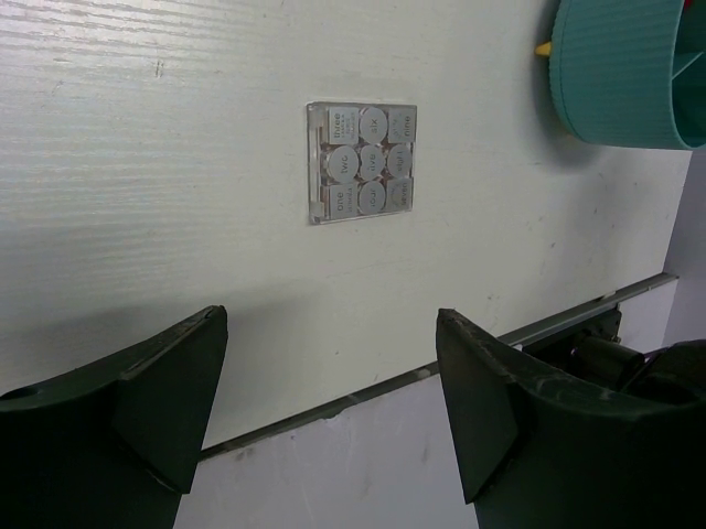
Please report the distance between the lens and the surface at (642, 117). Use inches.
11.2 inches

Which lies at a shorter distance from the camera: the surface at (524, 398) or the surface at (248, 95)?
the surface at (524, 398)

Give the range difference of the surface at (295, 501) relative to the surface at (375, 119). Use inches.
2.0 inches

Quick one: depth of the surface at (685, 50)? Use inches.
11.0 inches

